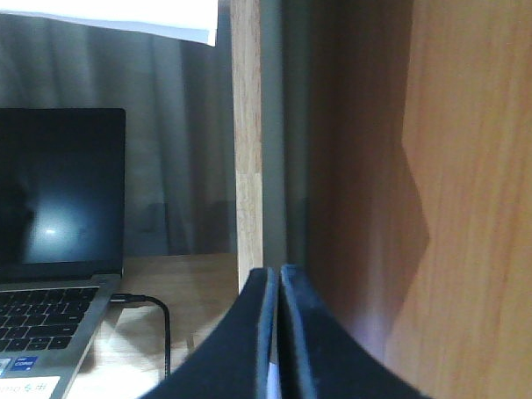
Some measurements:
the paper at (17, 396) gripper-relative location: 8 inches to the left / 8 inches down / 7 inches forward.
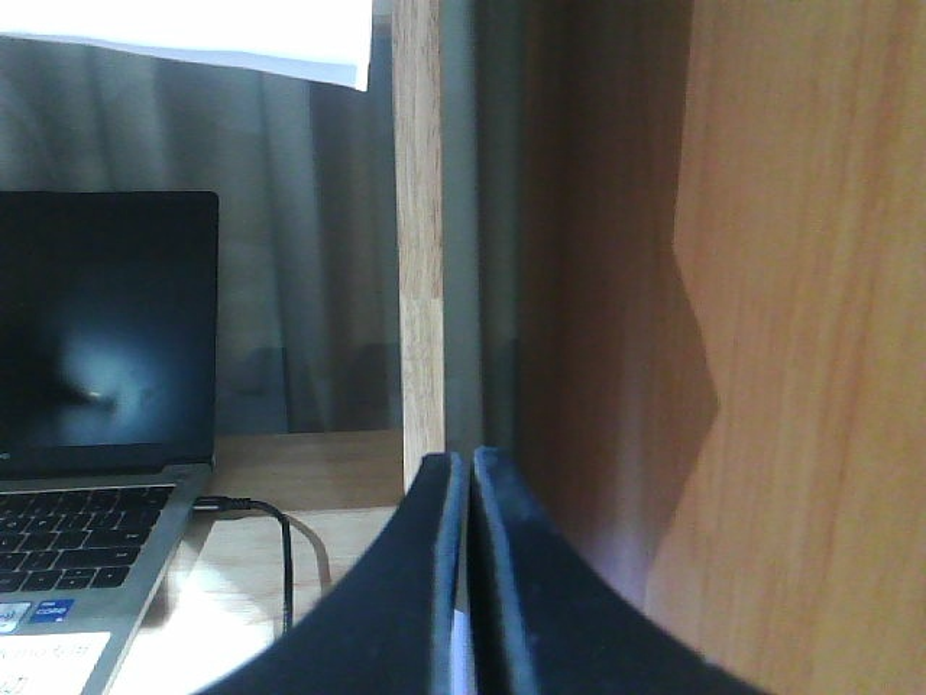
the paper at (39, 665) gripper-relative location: 8 inches to the left / 8 inches down / 7 inches forward.
